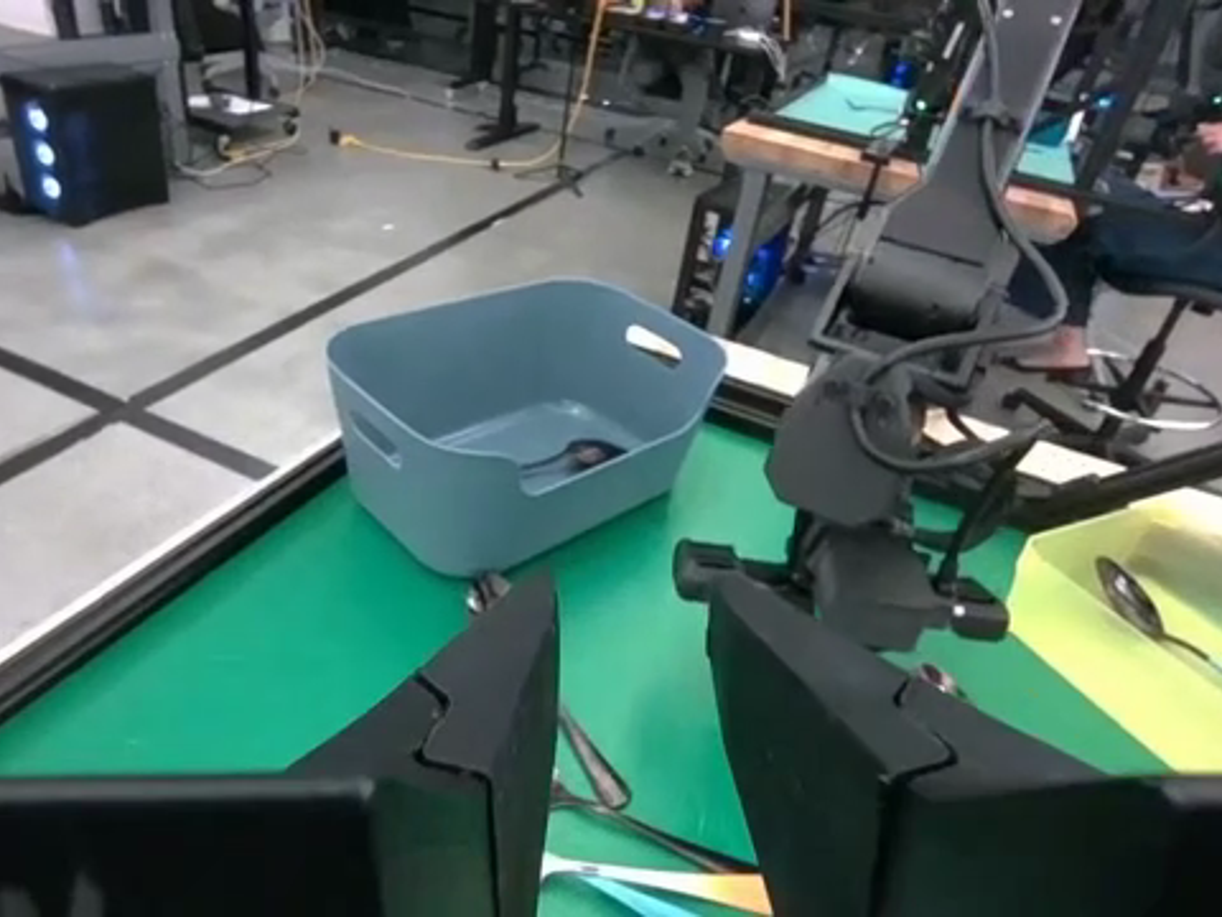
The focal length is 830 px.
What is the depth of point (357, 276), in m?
2.885
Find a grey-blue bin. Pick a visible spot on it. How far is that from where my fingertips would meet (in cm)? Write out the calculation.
Where the fingertips would meet: at (635, 610), depth ≈ 11.0 cm
Grey-blue bin: at (497, 419), depth ≈ 70.0 cm
Forward = object depth − fingertip depth = 70.0 − 11.0 = 59.0 cm
Right of the fingertips ≈ -6.2 cm
Down from the fingertips ≈ -5.9 cm
Straight-line distance = √(forward² + right² + down²) = √(59.0² + (-6.2)² + (-5.9)²) = 59.6 cm
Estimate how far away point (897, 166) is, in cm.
176.7
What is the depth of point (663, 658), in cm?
51.6
